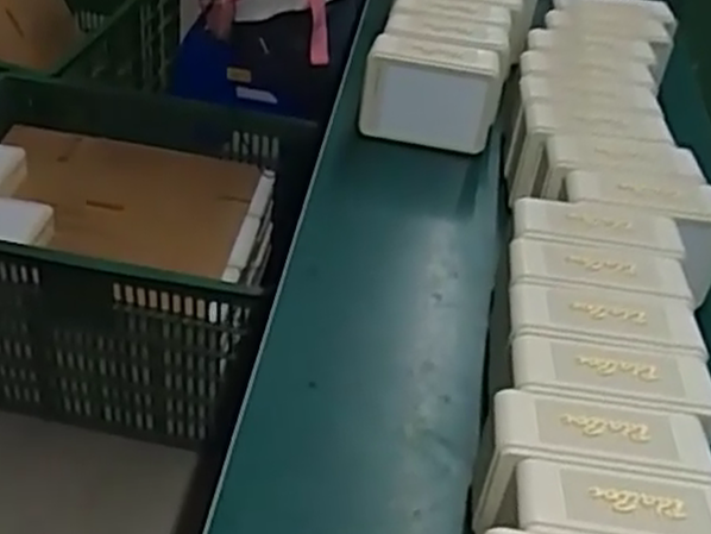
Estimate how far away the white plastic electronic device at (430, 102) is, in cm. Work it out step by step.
Edges: (363, 84), (498, 106)
Real size ≈ 15.2 cm
Size in the image = sqrt((498 - 363)^2 + (106 - 84)^2) = 137 px
Focal length ≈ 910 px
Depth = focal length * real size / size in the image = 910 * 15.2 / 137 = 101.0 cm
